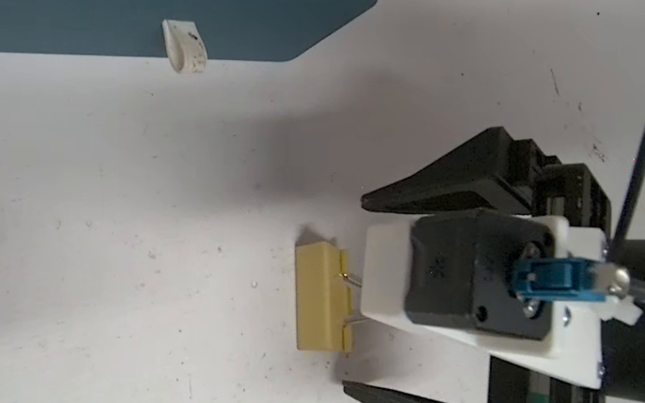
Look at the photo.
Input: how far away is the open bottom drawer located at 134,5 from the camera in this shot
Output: 22cm.
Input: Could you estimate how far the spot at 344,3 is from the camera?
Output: 27cm.
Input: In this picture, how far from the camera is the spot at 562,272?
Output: 19cm.
